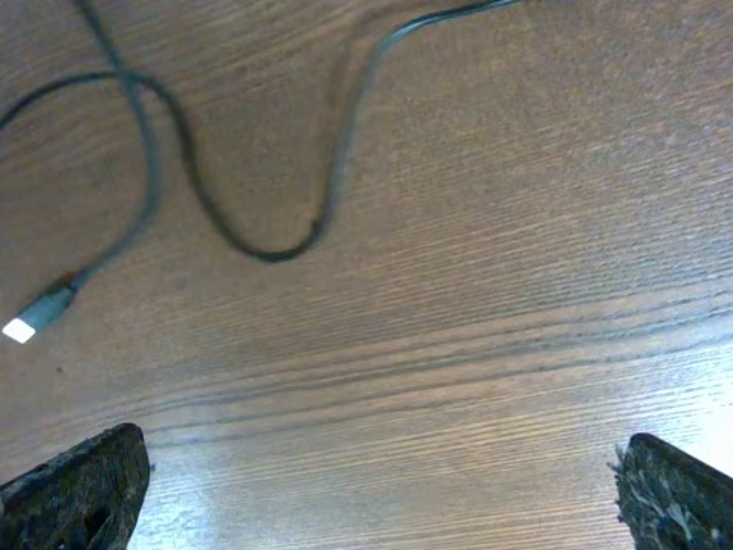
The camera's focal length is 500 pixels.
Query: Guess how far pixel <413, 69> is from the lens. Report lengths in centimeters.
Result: About 21.7 cm
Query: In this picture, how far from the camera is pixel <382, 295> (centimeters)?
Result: About 23.7 cm
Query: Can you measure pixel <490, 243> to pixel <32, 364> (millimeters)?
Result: About 267 mm
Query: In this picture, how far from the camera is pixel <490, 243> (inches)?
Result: About 8.7 in
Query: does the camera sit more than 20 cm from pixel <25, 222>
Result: Yes
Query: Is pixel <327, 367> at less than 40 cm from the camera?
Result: Yes
